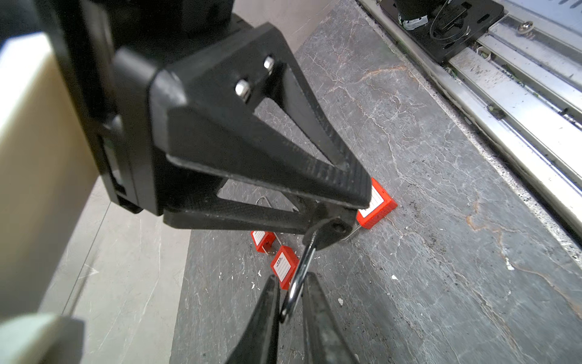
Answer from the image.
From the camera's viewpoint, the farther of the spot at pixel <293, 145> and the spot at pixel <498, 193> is the spot at pixel <498, 193>.
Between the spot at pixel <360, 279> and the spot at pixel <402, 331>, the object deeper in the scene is the spot at pixel <360, 279>.
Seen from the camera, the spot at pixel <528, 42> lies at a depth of 7.9 inches.
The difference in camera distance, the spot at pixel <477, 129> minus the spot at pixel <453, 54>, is -1.5 inches.
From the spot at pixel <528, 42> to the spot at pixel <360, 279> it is 11.2 inches.
